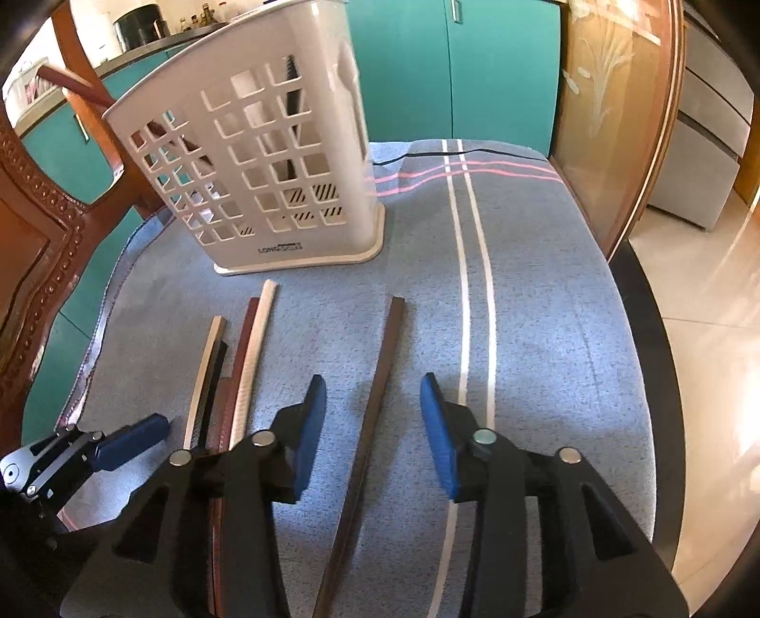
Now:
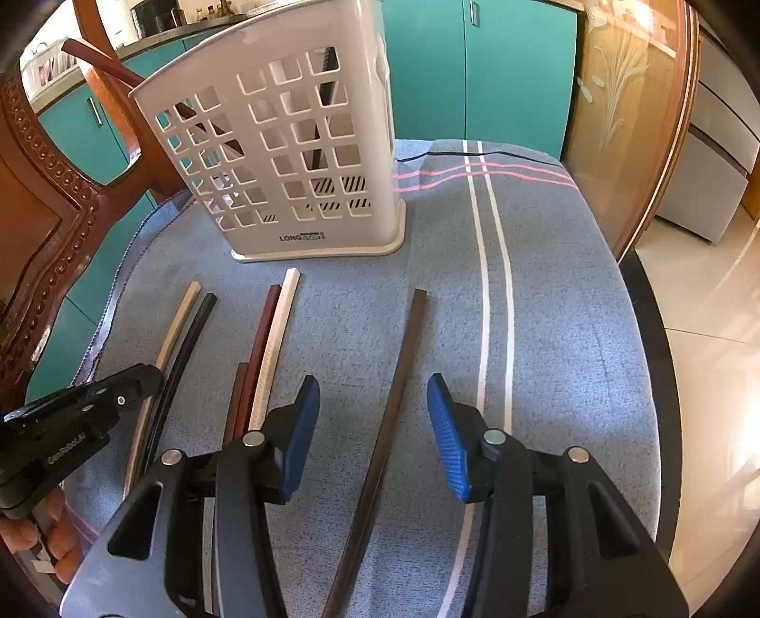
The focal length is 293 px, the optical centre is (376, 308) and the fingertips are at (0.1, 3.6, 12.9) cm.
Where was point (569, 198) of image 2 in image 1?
[554, 193]
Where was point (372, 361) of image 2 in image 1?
[350, 372]
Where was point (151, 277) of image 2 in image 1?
[138, 293]
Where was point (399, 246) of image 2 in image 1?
[378, 252]
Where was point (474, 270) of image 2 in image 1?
[453, 274]
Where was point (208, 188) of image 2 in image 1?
[187, 204]
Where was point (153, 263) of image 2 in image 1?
[139, 279]
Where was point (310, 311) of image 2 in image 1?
[289, 323]
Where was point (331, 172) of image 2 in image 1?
[301, 182]
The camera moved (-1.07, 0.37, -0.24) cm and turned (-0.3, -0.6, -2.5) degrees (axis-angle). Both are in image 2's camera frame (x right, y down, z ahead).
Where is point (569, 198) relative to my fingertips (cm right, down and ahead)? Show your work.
Same point in image 1: (554, 193)
Lens distortion: too large to triangulate
Depth ≈ 17.8 cm
Right of the camera ≈ 14.9 cm
Down from the camera ≈ -8.5 cm
Offset = (right, down, depth) - fingertips = (14.9, -8.5, 17.8) - (0.1, 3.6, 12.9) = (14.8, -12.1, 4.9) cm
Would closing now pinch that exact spot? no
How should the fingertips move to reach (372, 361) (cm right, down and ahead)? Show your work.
Same point in image 1: (350, 372)
Lens distortion: small
With the camera's turn undone = (350, 372) rotated by (0.3, 0.6, 2.5) degrees = (350, 369)
Parallax in x = 350 - 372 = -22 px
Pixels from centre = 350 - 376 = -26 px
Depth = (focal length * move right - pixels from centre * move ahead) / parallax = (293 * (-1.07) - (-26) * (-0.24)) / (-22) = (-313.51 - 6.24) / (-22) = -319.75 / (-22) = 14.5 cm
Right of the camera = (x - centre x) * depth / focal length = (372 - 376) * 14.5 / 293 = -0.2 cm
Down from the camera = (y - centre y) * depth / focal length = (361 - 308) * 14.5 / 293 = 2.6 cm
Offset = (right, down, depth) - fingertips = (-0.2, 2.6, 14.5) - (0.1, 3.6, 12.9) = (-0.3, -1.0, 1.6) cm
Would closing now pinch that exact spot? no
